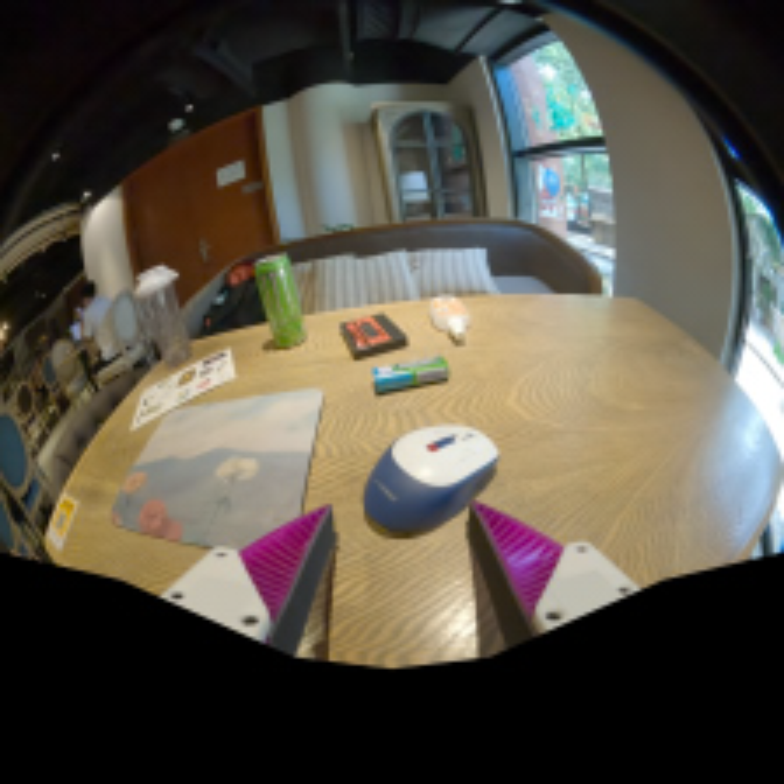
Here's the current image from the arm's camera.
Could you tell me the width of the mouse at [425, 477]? around 69 millimetres
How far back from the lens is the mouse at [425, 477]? around 198 millimetres
